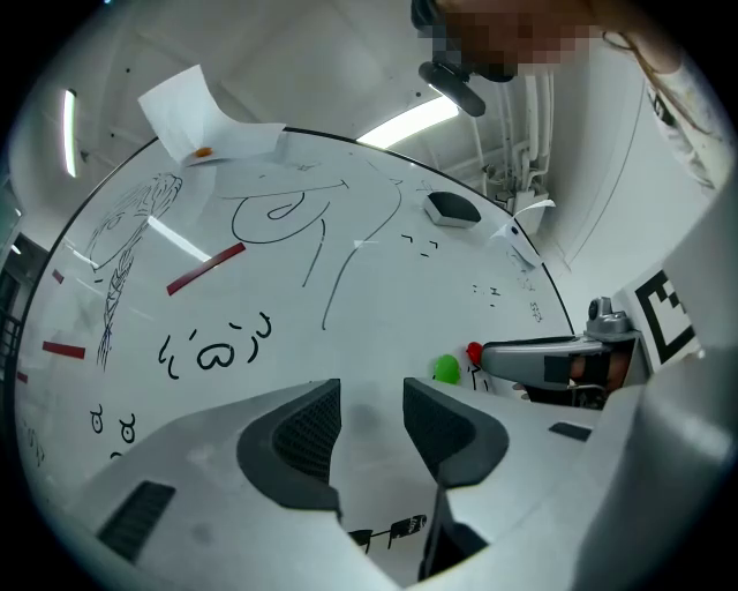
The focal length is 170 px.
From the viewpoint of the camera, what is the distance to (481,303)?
217 mm

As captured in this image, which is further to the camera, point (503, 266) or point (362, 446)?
point (503, 266)

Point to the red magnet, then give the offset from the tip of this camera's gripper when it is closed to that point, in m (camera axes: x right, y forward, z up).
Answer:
[475, 350], offset (0.094, 0.043, -0.002)

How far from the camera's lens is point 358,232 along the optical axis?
0.644 feet

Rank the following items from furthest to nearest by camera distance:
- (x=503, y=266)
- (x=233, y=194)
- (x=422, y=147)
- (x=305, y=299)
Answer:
(x=422, y=147) → (x=503, y=266) → (x=233, y=194) → (x=305, y=299)

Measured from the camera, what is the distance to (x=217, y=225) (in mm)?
139

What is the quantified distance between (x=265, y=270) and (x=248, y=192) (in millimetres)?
126

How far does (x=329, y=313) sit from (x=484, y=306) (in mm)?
206

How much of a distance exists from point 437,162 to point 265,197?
7.725 feet

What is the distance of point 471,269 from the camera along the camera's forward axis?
244 millimetres

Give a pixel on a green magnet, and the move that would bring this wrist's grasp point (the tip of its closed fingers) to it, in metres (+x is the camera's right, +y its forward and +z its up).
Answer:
[447,368], offset (0.061, 0.035, -0.014)

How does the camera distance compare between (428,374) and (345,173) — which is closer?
(428,374)

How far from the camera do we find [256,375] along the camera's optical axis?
102 mm

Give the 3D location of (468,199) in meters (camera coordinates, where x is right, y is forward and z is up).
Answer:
(0.267, 0.410, 0.264)

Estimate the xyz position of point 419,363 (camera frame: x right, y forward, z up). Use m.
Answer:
(0.042, 0.148, -0.062)

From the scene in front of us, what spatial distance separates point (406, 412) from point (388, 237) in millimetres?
185

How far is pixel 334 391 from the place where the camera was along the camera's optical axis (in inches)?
3.87

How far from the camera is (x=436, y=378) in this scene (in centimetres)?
13.9

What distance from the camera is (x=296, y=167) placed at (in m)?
0.223
